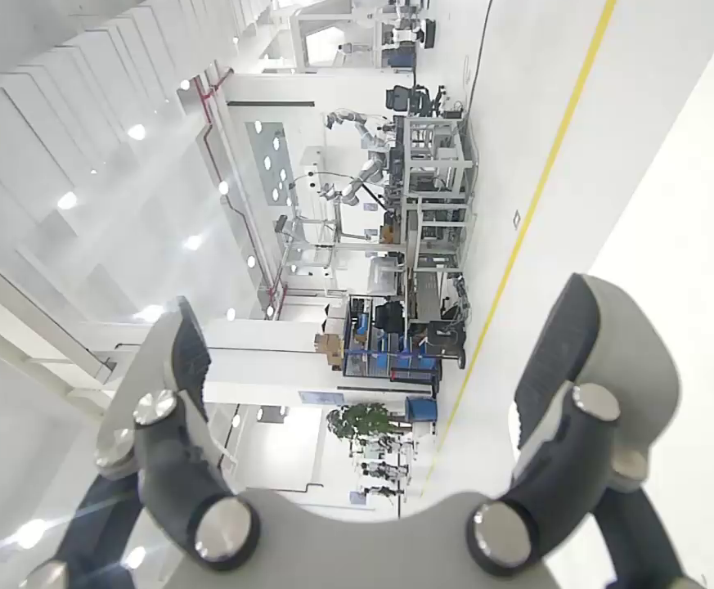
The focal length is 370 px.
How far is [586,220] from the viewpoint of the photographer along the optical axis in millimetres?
1785

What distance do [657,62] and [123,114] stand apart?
15.236 feet

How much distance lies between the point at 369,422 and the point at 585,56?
5.182 m

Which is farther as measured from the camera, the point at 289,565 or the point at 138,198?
the point at 138,198

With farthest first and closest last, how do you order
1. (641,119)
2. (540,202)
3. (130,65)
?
(130,65) → (540,202) → (641,119)

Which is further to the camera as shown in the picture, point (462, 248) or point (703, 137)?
point (462, 248)

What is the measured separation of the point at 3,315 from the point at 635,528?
4756 millimetres

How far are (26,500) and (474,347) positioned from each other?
224.19 inches

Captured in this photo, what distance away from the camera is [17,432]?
4.821m

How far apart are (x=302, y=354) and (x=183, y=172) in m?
3.455

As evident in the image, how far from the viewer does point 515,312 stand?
272.1 centimetres

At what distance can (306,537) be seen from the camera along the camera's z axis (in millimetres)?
70

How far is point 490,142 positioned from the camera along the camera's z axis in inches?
132.46

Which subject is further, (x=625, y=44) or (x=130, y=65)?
(x=130, y=65)

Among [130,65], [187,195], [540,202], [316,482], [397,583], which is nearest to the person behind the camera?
[397,583]

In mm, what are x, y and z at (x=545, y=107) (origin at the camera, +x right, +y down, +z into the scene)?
(1189, -1180, 2183)

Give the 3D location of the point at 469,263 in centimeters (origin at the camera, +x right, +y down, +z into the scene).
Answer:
(130.1, -38.0, 417.4)

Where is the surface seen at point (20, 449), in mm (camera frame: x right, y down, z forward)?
(-4218, 1923, 4827)

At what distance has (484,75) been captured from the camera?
353.1 cm

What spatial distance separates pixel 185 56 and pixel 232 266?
364.6 cm

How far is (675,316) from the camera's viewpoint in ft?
1.307

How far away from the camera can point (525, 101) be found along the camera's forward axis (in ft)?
8.210

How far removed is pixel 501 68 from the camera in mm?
3036
